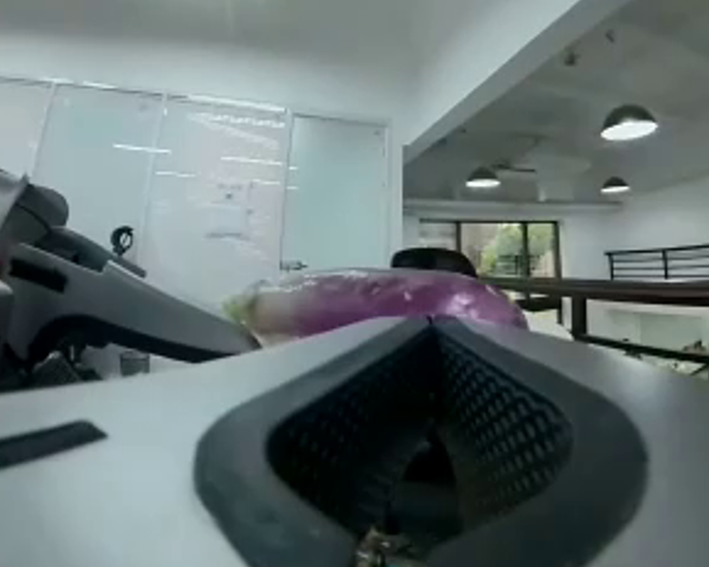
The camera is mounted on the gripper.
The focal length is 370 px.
Camera-to-spot at x=435, y=212 range? Answer in a sentence. The z-distance from the camera to the spot at x=435, y=212 is 5.71 m.
i need the depth for the spot at x=204, y=65
Answer in a sentence. Seen from the camera, the spot at x=204, y=65 lies at a depth of 2.88 m.
From the camera, how far is the spot at x=236, y=246? Answer in a sentence. The range from the camera to the spot at x=236, y=246 is 3.01 m.
